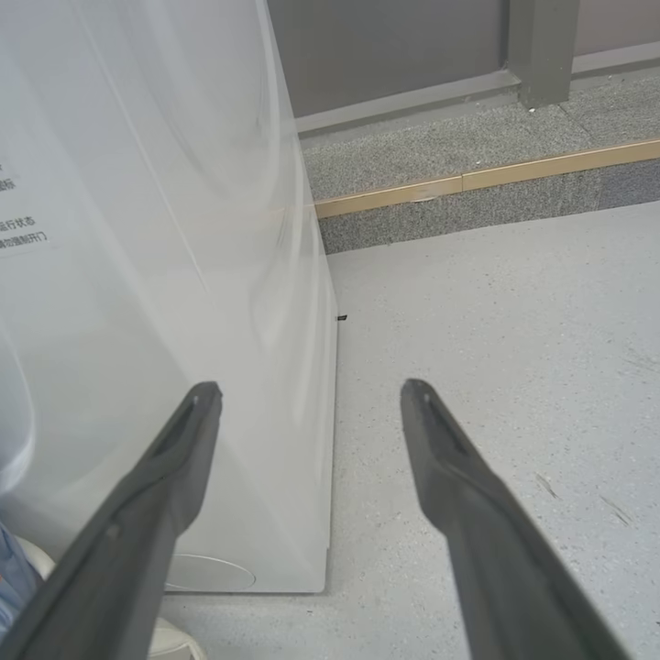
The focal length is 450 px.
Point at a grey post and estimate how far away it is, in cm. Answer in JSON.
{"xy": [547, 35], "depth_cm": 88.3}
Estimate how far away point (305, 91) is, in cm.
106.3
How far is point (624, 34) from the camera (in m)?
0.935
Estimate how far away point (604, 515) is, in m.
0.470
